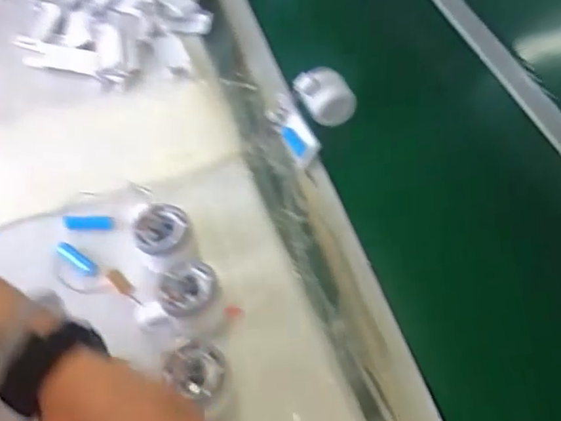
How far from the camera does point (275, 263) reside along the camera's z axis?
0.571 m

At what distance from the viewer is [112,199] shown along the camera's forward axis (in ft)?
1.950

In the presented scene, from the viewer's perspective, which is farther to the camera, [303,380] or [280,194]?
[280,194]

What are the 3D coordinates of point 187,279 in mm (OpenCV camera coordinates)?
(-89, 66, 503)

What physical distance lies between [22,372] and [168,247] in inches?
8.79

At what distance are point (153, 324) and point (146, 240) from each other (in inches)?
3.40

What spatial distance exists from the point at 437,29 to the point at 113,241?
2.659 feet

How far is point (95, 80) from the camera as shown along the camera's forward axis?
2.359 feet

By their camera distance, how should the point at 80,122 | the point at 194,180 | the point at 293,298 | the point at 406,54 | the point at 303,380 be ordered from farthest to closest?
1. the point at 406,54
2. the point at 80,122
3. the point at 194,180
4. the point at 293,298
5. the point at 303,380

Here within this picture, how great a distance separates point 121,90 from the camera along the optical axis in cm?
71.3

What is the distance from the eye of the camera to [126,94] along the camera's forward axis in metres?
0.713

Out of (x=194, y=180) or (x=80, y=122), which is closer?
(x=194, y=180)

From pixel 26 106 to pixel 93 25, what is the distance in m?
0.150

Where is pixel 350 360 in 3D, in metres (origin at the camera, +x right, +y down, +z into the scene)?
(0.068, 0.146, 0.508)

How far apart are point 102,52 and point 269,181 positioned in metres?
0.307

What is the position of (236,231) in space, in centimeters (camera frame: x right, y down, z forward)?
(-5.0, 2.3, 58.6)

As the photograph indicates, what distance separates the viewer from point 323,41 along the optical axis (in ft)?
3.637

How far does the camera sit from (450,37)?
1072 mm

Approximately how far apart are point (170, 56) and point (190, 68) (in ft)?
0.152

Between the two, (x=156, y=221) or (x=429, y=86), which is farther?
(x=429, y=86)

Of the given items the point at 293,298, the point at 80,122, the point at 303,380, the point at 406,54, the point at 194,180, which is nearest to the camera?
the point at 303,380

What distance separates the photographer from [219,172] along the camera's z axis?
61.5cm

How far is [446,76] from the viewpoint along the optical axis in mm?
1140
